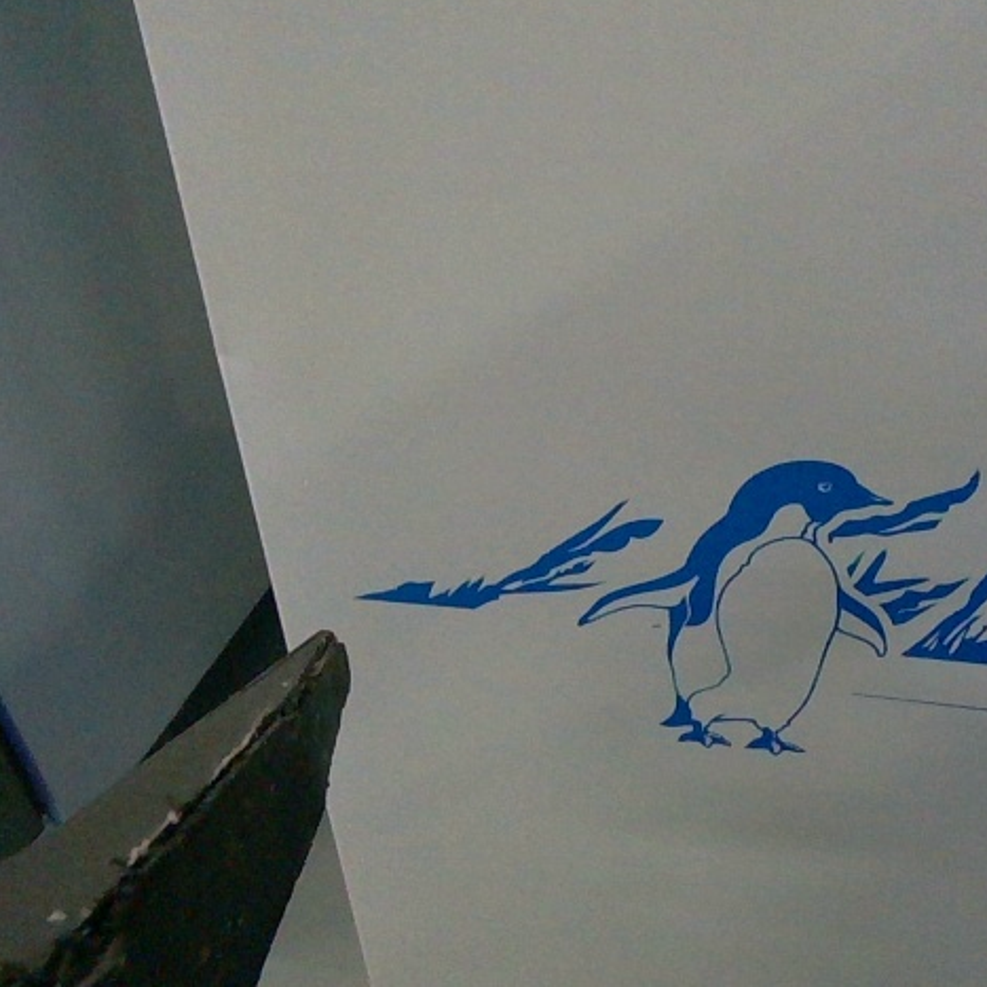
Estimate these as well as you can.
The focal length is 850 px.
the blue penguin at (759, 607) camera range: 28 centimeters
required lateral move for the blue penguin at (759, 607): right
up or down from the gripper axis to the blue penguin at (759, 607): down
